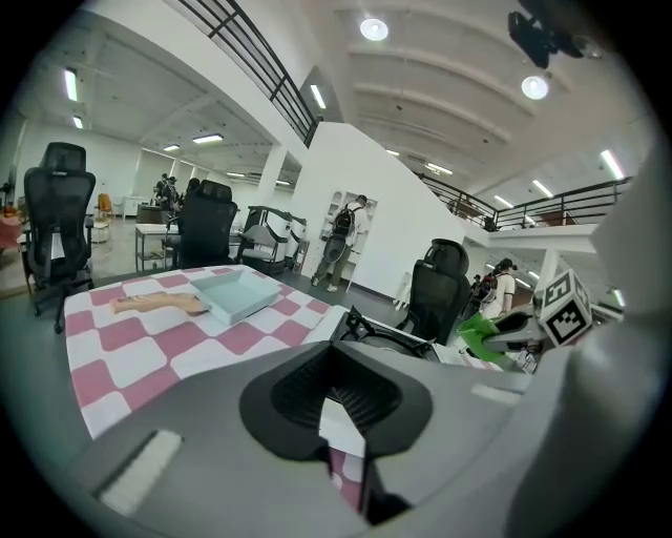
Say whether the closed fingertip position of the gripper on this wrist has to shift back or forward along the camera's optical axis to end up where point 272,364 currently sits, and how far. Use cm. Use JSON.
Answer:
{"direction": "back", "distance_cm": 3.9}

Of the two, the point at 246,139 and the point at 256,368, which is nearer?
the point at 256,368

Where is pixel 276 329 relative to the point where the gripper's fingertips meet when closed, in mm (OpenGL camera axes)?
(-129, -85, -215)

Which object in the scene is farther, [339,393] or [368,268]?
[368,268]

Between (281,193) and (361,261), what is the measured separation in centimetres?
277.2

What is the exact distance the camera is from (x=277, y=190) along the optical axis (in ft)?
12.890

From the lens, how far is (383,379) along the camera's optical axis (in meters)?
0.061

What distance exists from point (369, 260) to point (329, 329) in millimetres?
2949

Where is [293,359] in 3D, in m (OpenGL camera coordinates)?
(-0.021, -0.051, -0.077)

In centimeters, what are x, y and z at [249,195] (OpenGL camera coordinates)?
(-237.1, 205.4, -405.2)

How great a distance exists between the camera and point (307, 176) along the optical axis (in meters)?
3.263

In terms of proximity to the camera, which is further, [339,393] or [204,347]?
[204,347]

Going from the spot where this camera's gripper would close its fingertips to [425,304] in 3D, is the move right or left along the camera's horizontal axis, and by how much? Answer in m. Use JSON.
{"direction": "right", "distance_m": 0.564}

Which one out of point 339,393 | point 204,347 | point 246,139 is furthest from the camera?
point 246,139

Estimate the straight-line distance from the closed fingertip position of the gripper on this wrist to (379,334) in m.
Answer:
0.202

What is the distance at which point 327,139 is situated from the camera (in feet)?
10.135

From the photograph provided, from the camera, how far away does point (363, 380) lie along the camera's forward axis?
72mm

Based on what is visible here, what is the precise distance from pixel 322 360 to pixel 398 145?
6182 mm

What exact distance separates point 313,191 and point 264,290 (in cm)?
329.4

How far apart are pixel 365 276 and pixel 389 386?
316.8 cm

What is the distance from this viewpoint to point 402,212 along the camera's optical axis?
2886 mm

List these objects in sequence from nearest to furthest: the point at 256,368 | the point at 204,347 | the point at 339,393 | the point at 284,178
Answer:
1. the point at 256,368
2. the point at 339,393
3. the point at 204,347
4. the point at 284,178

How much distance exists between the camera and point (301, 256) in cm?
307.3

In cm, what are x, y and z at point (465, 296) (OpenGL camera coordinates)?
(59.3, -13.3, -56.7)

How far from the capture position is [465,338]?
23.8 centimetres

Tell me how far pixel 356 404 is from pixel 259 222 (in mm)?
2567

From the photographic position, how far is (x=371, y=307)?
101.01 inches
